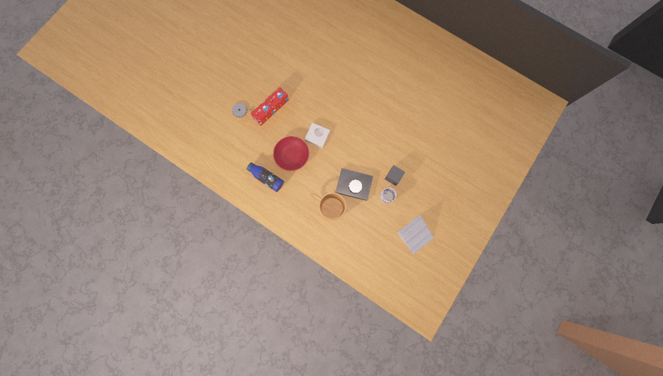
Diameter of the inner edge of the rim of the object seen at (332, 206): 8 cm
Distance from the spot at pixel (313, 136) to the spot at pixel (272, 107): 17 cm
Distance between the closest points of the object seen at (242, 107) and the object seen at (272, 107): 3 cm
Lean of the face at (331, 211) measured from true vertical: 90 degrees
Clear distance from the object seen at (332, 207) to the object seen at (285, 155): 9 cm
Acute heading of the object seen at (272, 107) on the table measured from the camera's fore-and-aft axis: 41 degrees
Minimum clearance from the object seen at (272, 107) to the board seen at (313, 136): 12 cm
